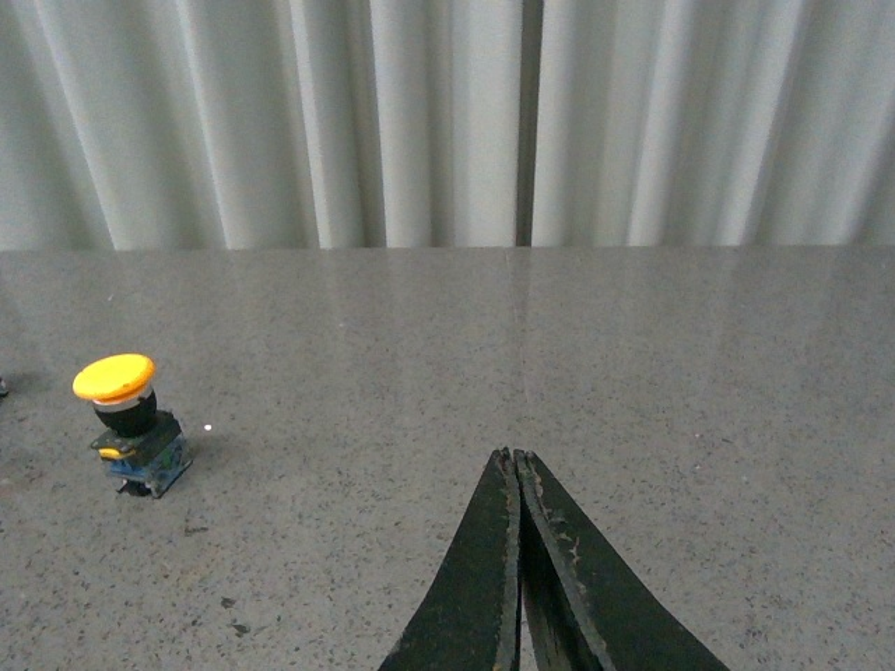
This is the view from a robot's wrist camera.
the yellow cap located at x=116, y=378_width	1.4 inches
